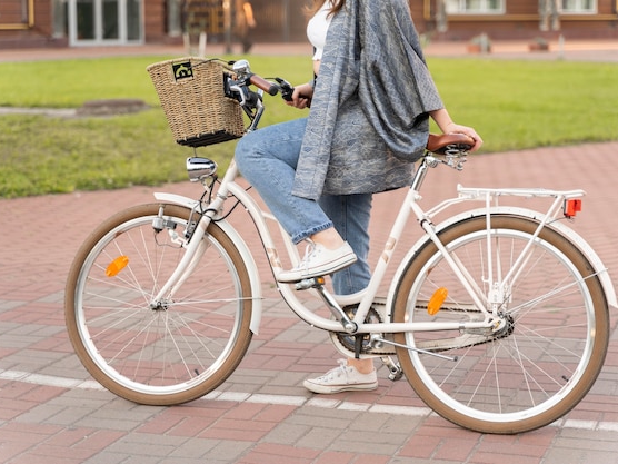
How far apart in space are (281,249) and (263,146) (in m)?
0.94

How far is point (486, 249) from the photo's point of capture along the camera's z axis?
343 inches

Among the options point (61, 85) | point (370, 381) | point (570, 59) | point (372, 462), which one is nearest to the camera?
point (372, 462)

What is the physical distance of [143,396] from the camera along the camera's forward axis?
968 centimetres

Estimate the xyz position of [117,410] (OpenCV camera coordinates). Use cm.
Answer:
(-74, 68, 964)

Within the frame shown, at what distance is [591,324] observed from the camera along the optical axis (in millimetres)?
8529

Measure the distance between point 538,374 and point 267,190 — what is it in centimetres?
156

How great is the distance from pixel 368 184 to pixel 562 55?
5855 centimetres

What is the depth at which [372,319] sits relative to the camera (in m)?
9.20

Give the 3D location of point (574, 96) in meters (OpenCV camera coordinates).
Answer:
(4.38, -2.24, 41.36)

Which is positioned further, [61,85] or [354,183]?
[61,85]

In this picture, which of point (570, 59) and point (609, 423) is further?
point (570, 59)

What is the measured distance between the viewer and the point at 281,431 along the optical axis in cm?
905

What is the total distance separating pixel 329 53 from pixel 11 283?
6234 mm

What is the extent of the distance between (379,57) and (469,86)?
36927mm

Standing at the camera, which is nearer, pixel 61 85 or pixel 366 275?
pixel 366 275

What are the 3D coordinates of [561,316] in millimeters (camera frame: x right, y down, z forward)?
(1205, 403, 11927)

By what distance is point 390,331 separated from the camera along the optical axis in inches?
352

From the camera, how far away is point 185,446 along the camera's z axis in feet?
28.7

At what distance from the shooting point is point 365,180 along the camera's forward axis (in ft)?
29.2

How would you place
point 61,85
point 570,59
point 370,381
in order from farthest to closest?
point 570,59 > point 61,85 > point 370,381

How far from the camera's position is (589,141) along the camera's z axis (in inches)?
1172

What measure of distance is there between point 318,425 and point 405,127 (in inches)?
47.1
